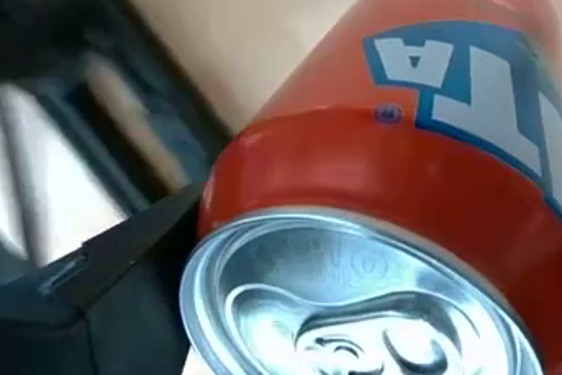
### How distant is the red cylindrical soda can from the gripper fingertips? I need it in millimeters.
I estimate 38 mm.

